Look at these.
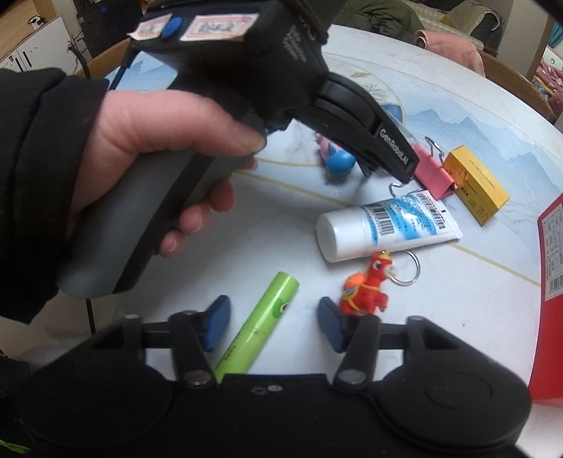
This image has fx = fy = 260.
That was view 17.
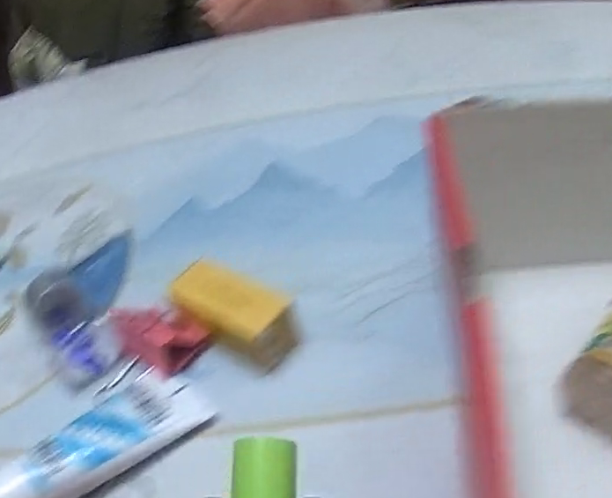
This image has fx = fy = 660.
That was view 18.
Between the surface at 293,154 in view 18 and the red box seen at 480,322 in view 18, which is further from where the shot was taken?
The surface at 293,154 in view 18
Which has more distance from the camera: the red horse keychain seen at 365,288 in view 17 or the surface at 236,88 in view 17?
The red horse keychain seen at 365,288 in view 17
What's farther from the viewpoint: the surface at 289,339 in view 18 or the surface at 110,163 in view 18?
The surface at 110,163 in view 18
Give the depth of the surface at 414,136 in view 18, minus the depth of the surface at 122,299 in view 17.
311 millimetres
